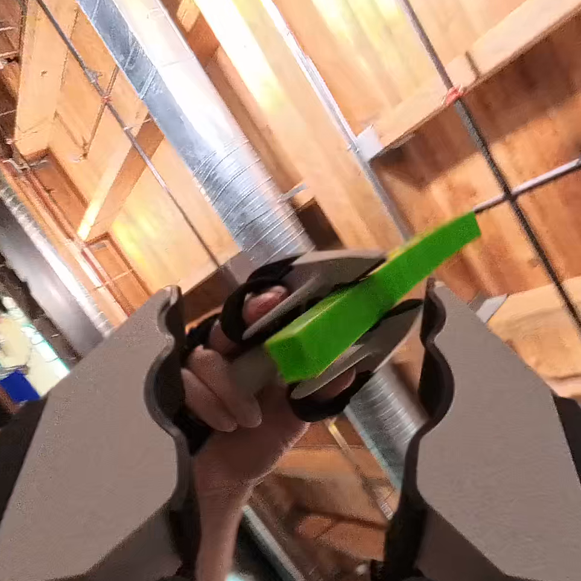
Is point (496, 568) nearer to the camera than point (409, 35), or the other way round? Answer in a sentence. Point (496, 568) is nearer.
Is point (364, 226) nearer to the camera than point (70, 517), or the other way round? Answer in a sentence. Point (70, 517) is nearer.
Is point (339, 286) nearer to the camera than point (458, 173), or the other way round? Answer in a sentence. Point (339, 286) is nearer.
Can you tell how far point (92, 48) is from the camera? Tell me briefly. Estimated at 15.2 feet.
What's the distance between point (409, 35) and point (458, 173)? Tell me briefly. Roughly 2.5 feet in a straight line.
Work out how far point (364, 226) is from point (339, 286). Tell me briefly. Estimated: 8.3 feet.
distance from point (496, 568) to point (70, 517)? Tell me briefly. roughly 0.2 feet
